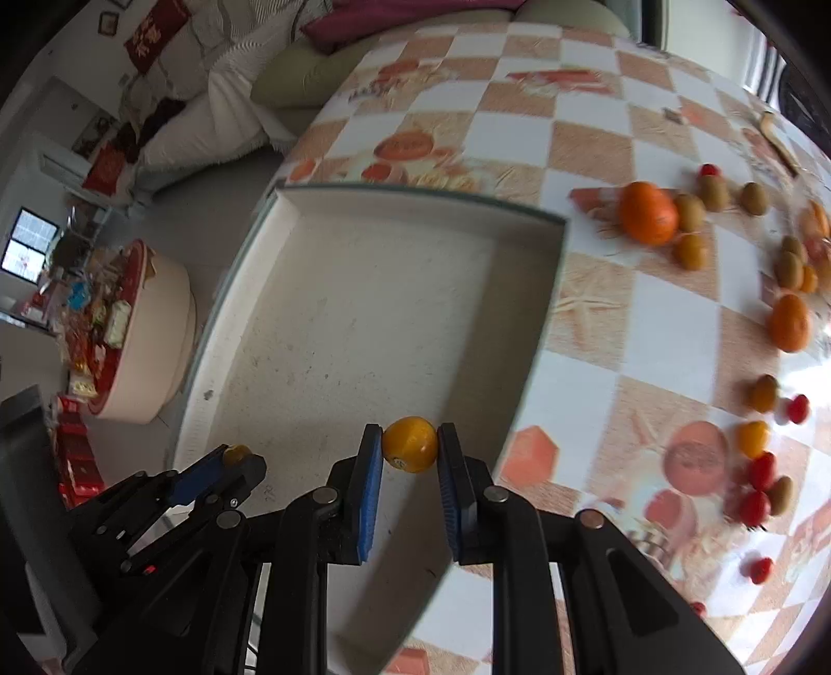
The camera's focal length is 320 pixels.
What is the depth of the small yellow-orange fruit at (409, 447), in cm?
11.4
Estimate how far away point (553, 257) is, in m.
0.161
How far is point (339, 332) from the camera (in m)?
0.194
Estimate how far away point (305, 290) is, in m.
0.212
